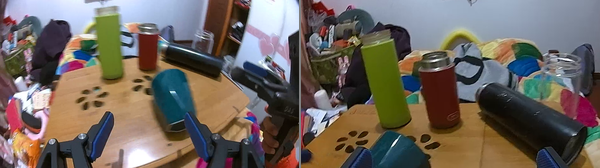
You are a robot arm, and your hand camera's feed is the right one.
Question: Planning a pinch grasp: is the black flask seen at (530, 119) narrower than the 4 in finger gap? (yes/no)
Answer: yes

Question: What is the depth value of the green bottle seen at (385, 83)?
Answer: 32.7 cm

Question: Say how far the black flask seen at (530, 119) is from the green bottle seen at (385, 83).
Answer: 24.2 cm

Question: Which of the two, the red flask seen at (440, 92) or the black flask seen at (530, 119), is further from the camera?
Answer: the red flask

